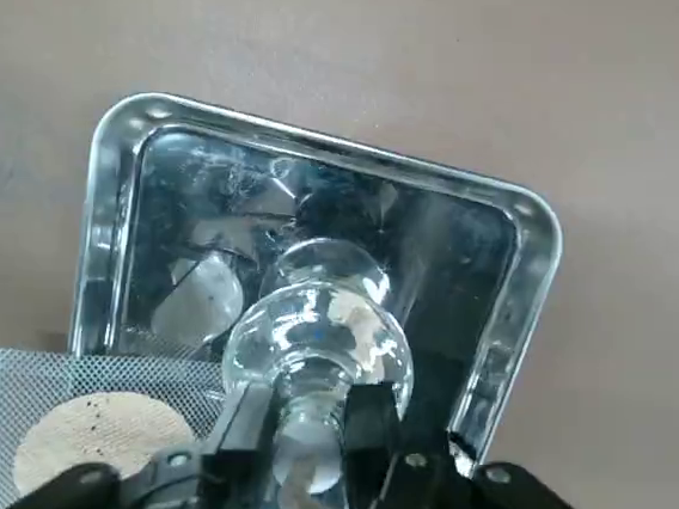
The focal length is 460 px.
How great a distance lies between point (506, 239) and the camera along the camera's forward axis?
0.21 m

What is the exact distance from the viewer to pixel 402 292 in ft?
0.73

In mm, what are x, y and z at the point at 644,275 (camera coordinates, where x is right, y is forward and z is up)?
(149, 222, -10)

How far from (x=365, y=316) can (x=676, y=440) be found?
0.20 meters

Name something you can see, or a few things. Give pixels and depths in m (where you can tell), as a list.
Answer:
- small clear glass burner (316, 332)
- grey mesh square (10, 380)
- shiny metal tray (99, 219): 0.205 m

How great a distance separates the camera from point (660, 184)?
0.21m

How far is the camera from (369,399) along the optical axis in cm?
13.0

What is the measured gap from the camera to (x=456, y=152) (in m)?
0.21

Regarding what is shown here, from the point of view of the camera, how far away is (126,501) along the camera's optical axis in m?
0.09

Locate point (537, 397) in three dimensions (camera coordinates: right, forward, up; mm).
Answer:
(103, 238, -75)

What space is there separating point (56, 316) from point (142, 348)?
0.05m

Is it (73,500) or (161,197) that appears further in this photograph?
(161,197)

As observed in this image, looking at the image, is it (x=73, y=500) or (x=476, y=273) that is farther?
(x=476, y=273)

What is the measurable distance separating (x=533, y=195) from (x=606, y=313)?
8.1 centimetres

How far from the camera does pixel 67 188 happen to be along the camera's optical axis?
21.6cm

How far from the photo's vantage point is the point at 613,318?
0.746 feet

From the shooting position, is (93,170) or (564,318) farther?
(564,318)

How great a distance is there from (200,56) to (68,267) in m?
0.12
